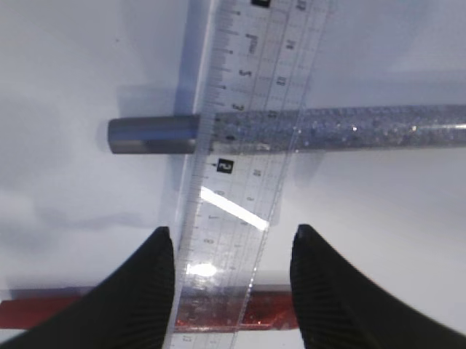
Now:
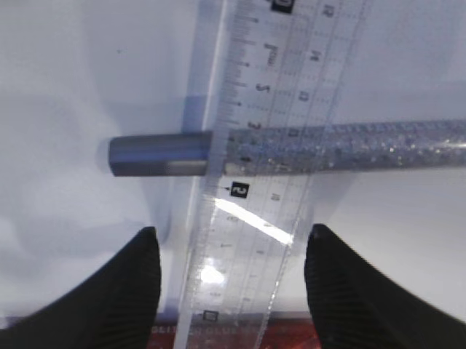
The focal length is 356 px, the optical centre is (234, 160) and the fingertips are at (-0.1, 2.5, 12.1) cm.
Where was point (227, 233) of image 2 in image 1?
[214, 206]
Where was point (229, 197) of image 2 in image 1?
[216, 173]
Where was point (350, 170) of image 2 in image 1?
[323, 149]
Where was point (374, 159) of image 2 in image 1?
[345, 139]
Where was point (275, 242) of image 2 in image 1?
[257, 215]
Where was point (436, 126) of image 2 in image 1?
[400, 110]
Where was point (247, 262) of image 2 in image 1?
[233, 233]
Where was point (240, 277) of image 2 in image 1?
[226, 247]
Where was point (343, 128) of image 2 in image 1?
[317, 111]
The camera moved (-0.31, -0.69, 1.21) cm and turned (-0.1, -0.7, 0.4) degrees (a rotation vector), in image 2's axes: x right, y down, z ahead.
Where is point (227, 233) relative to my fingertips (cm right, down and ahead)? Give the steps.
Same point in image 1: (214, 206)
Lens distortion: small
With the camera's turn undone = (214, 206) rotated by (0.1, 0.7, -0.4) degrees = (219, 205)
Shift in y = 205 − 233 = -28 px
Pixels from centre = 205 − 160 = 45 px
Depth = (focal length × move down − pixels from centre × move ahead) / shift = (356 × (-0.69) − 45 × 1.21) / (-28) = (-245.64 − 54.45) / (-28) = -300.09 / (-28) = 10.7 cm
Right of the camera = (x − centre x) × depth / focal length = (227 − 234) × 10.7 / 356 = -0.2 cm
Down from the camera = (y − centre y) × depth / focal length = (233 − 160) × 10.7 / 356 = 2.2 cm
From the fingertips = (right, down, depth) − fingertips = (-0.2, 2.2, 10.7) − (-0.1, 2.5, 12.1) = (-0.1, -0.3, -1.4) cm
Between the fingers? yes
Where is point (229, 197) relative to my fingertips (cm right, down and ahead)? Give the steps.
Same point in image 1: (216, 173)
Lens distortion: small
With the camera's turn undone = (216, 173) rotated by (0.1, 0.7, -0.4) degrees = (220, 172)
Shift in y = 172 − 197 = -25 px
Pixels from centre = 172 − 160 = 12 px
Depth = (focal length × move down − pixels from centre × move ahead) / shift = (356 × (-0.69) − 12 × 1.21) / (-25) = (-245.64 − 14.52) / (-25) = -260.16 / (-25) = 10.4 cm
Right of the camera = (x − centre x) × depth / focal length = (229 − 234) × 10.4 / 356 = -0.1 cm
Down from the camera = (y − centre y) × depth / focal length = (197 − 160) × 10.4 / 356 = 1.1 cm
From the fingertips = (right, down, depth) − fingertips = (-0.1, 1.1, 10.4) − (-0.1, 2.5, 12.1) = (0.0, -1.4, -1.7) cm
Between the fingers? no
